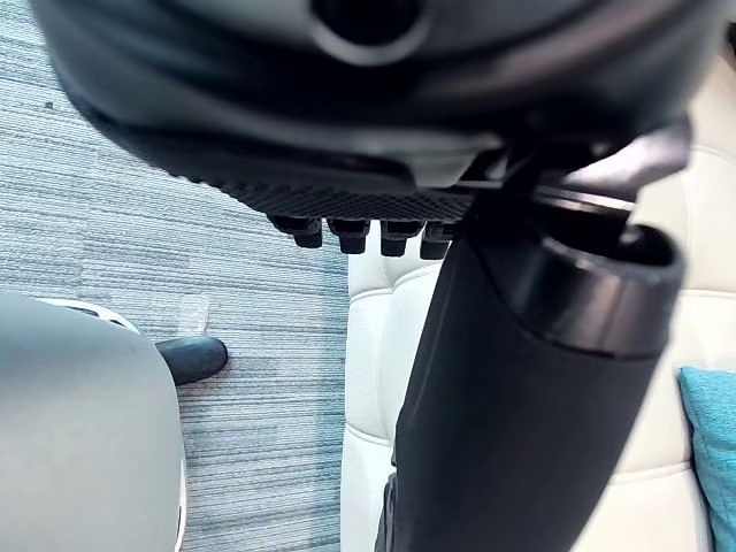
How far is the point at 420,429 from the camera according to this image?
62 millimetres

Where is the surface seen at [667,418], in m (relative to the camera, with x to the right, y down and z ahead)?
(0.275, 0.119, 0.328)

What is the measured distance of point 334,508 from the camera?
1.986 ft

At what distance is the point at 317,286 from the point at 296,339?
103 mm

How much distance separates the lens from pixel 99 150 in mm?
525

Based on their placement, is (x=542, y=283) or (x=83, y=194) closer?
(x=542, y=283)

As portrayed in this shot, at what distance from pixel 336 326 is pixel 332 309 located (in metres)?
0.031

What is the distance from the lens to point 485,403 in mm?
51

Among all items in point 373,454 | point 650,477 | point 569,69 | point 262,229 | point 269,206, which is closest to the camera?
point 569,69

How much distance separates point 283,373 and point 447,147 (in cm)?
59.7

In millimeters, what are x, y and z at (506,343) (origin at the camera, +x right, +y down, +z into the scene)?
(18, 7, 49)

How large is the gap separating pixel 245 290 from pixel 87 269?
22.0 cm

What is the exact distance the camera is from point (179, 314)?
544 millimetres

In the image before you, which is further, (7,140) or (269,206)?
(7,140)

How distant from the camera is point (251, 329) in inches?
22.88

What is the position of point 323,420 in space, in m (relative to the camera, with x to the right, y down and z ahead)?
(-0.105, 0.224, 0.613)

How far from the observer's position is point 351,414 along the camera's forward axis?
1.732ft

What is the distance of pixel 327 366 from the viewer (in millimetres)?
624

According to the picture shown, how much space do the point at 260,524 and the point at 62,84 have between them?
674mm

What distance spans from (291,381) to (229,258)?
236 mm

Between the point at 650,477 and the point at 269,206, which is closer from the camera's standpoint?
the point at 269,206

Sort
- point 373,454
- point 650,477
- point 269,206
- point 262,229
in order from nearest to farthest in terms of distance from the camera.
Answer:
point 269,206
point 650,477
point 373,454
point 262,229

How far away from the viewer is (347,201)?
0.068 m
